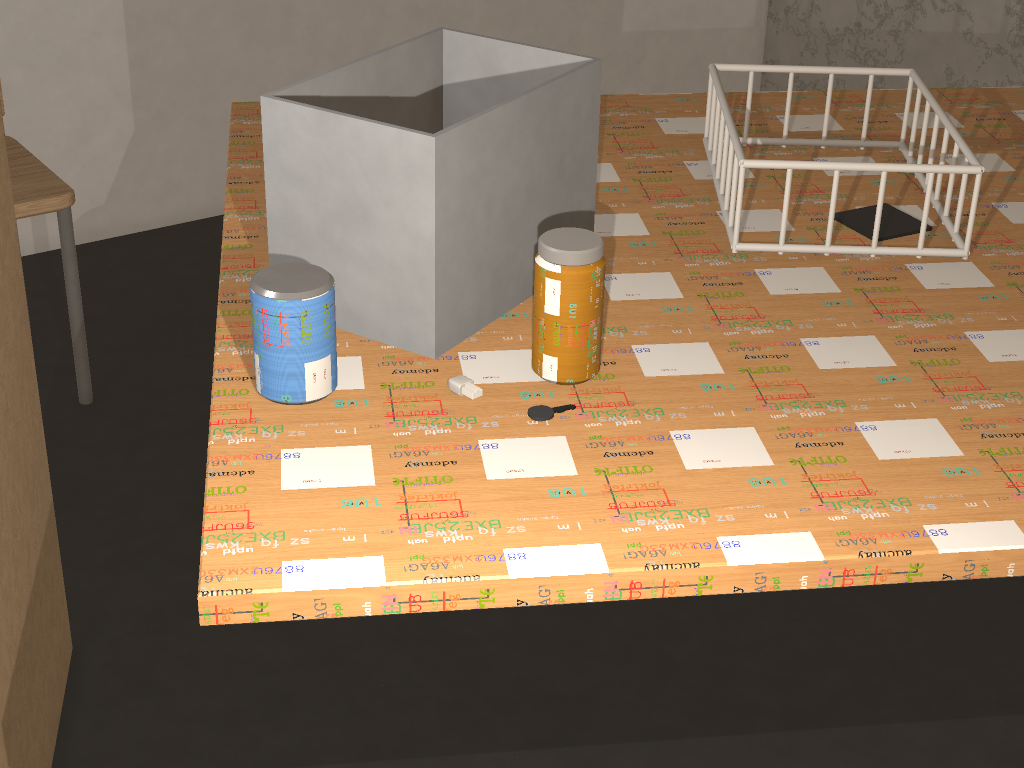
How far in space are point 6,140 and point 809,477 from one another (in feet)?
8.113

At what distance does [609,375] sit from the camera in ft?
4.881

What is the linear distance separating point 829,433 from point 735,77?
3835mm

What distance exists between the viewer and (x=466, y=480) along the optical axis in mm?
1316

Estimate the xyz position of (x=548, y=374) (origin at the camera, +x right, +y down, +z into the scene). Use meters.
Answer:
(0.034, -0.009, 1.462)

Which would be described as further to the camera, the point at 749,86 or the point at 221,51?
the point at 221,51

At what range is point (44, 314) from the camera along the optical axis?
3664 mm

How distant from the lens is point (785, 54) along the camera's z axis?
5016 mm

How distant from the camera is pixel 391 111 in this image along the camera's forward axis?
5.498 feet

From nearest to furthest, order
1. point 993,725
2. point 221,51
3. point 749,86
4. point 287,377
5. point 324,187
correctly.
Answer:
point 287,377, point 324,187, point 749,86, point 993,725, point 221,51

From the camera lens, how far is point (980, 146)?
2083 millimetres

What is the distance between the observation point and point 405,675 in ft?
8.305

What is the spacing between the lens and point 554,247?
141.0 cm

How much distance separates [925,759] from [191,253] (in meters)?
2.324

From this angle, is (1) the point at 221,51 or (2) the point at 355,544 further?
(1) the point at 221,51

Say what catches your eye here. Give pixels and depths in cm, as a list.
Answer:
- can (294,333): 138.6 cm
- key (547,411): 141.6 cm

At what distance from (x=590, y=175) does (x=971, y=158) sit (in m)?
0.419

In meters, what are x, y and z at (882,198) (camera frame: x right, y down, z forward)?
(0.400, -0.200, 1.719)
